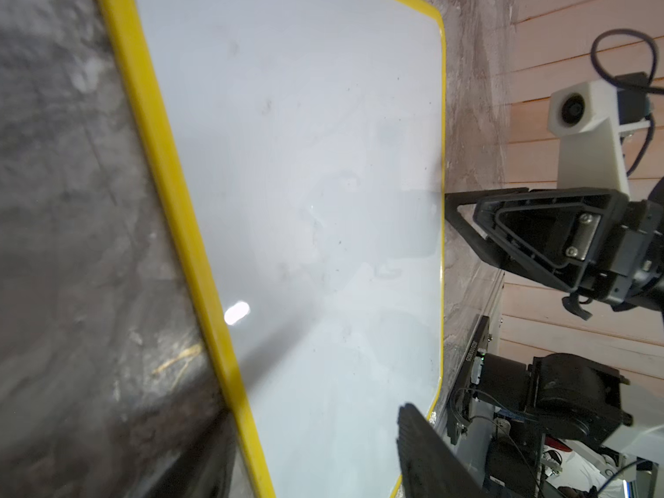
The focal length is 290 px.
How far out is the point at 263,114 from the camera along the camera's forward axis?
8.7cm

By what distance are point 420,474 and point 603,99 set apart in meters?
0.259

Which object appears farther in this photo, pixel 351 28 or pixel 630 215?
pixel 630 215

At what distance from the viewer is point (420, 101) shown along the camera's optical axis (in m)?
0.180

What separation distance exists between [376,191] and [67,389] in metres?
0.130

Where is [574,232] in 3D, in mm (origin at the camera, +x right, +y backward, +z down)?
(159, -202, -10)

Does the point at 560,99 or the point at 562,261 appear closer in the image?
the point at 562,261

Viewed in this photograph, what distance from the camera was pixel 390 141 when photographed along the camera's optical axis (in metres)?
0.154

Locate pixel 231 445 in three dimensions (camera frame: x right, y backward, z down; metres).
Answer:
(-0.030, -0.087, 0.055)

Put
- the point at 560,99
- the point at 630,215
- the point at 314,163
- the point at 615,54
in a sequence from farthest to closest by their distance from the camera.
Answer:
the point at 615,54 → the point at 560,99 → the point at 630,215 → the point at 314,163

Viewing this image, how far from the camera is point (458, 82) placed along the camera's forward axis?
245mm

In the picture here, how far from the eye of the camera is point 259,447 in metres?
0.102

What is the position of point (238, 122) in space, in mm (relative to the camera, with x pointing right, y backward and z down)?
(-26, -81, -33)

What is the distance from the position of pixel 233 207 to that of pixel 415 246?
147 millimetres

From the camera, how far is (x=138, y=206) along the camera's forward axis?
2.55 inches

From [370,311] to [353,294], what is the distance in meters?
0.021

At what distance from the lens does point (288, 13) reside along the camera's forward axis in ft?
0.296

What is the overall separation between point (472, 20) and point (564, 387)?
377mm

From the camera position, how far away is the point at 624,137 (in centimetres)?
23.1

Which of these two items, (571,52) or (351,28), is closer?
(351,28)

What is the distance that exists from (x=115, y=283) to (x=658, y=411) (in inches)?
19.60

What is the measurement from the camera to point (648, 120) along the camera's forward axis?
0.748 feet

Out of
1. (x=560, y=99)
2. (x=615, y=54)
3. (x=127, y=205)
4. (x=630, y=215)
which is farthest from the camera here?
(x=615, y=54)
